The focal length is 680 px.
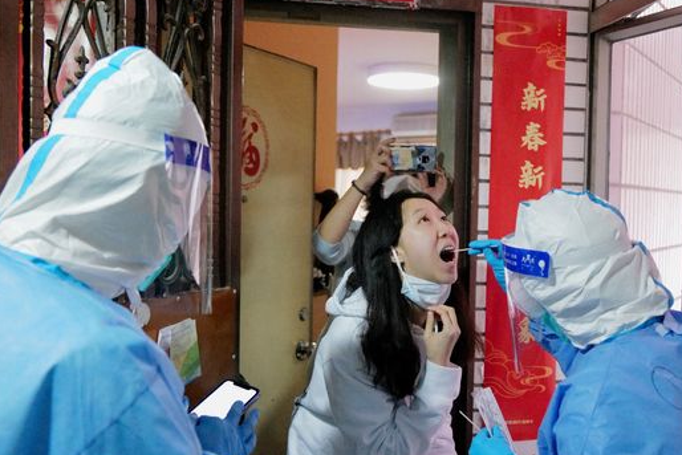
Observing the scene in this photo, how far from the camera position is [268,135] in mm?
3226

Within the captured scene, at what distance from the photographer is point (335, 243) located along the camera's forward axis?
2739 mm

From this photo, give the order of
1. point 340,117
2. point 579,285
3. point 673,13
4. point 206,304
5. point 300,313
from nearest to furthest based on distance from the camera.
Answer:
point 579,285 → point 206,304 → point 673,13 → point 300,313 → point 340,117

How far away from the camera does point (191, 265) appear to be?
161 cm

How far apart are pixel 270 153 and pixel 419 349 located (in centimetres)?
148

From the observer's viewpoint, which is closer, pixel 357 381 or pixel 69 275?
pixel 69 275

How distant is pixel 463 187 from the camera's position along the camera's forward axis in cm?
287

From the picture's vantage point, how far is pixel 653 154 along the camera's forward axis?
10.0 ft

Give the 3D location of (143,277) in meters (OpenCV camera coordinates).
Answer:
(-0.35, 0.09, 1.24)

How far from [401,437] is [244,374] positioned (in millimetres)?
1317

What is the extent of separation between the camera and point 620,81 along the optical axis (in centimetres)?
296

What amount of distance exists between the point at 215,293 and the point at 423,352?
2.18 feet

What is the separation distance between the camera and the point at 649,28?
2645mm

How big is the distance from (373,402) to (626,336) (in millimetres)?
782

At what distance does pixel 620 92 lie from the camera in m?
2.97

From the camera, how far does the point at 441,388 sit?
1.87m

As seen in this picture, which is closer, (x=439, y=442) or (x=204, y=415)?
(x=204, y=415)

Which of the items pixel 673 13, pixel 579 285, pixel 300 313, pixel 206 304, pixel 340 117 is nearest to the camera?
pixel 579 285

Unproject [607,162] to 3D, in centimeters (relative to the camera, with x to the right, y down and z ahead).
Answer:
(116, -28, 292)

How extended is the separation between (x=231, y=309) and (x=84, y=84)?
3.69ft

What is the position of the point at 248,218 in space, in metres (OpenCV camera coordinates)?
(-0.42, -0.04, 3.12)

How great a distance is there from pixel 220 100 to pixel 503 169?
1286mm
